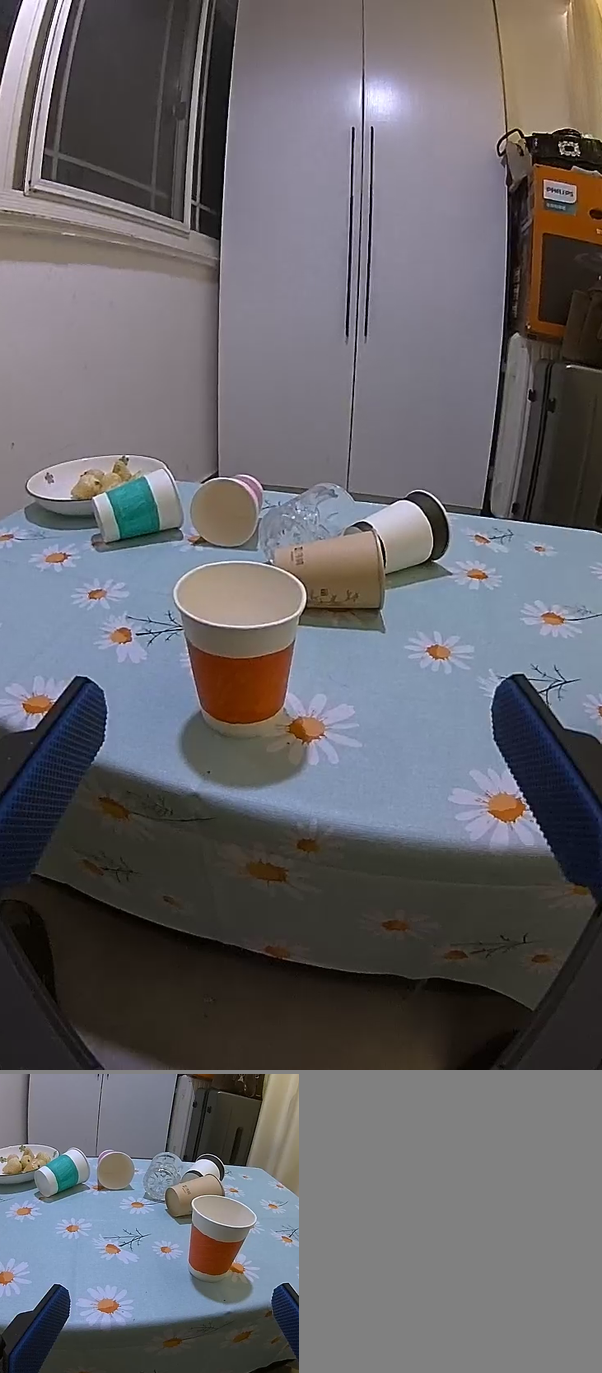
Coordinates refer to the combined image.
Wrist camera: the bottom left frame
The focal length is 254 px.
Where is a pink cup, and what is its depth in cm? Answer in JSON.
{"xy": [115, 1170], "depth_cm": 48.1}
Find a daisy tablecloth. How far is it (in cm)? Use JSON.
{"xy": [40, 1246], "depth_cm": 31.5}
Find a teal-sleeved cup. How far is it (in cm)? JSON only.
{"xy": [61, 1175], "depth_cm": 42.1}
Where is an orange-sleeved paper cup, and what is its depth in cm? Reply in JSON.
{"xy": [219, 1238], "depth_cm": 27.3}
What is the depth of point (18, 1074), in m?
1.15
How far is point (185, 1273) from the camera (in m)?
0.32
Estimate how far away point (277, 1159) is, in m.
1.33
